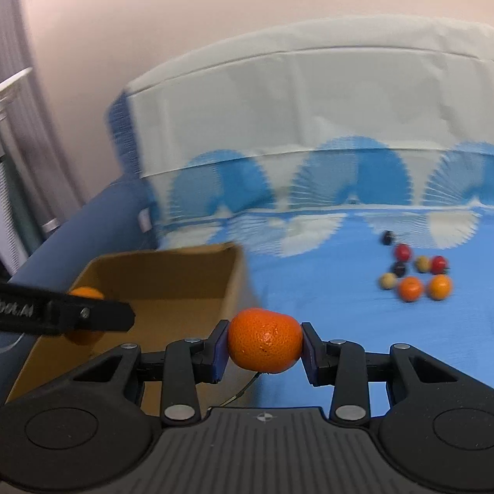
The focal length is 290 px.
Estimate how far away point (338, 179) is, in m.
0.583
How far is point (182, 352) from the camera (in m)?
0.088
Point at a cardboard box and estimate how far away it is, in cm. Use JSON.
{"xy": [179, 293], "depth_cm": 47.4}
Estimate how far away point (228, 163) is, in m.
0.614
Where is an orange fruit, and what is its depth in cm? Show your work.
Pixel: (265, 340)
Edge pixels: (258, 371), (271, 311)
Apparent size = √((271 − 258)² + (371 − 311)²) = 61 px
Actual size ≈ 2.7 cm
Distance from the camera = focal length × actual size / apparent size = 290 × 2.7 / 61 = 12.8 cm
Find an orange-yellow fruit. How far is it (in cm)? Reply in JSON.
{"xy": [439, 288], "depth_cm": 38.0}
